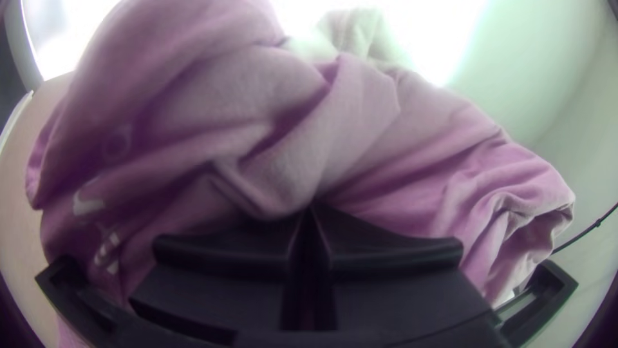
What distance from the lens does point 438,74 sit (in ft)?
1.888

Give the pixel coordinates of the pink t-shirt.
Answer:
(257, 154)

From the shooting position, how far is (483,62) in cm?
48.6

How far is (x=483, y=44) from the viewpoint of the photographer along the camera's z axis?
0.434 metres

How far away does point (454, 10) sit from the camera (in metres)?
0.408
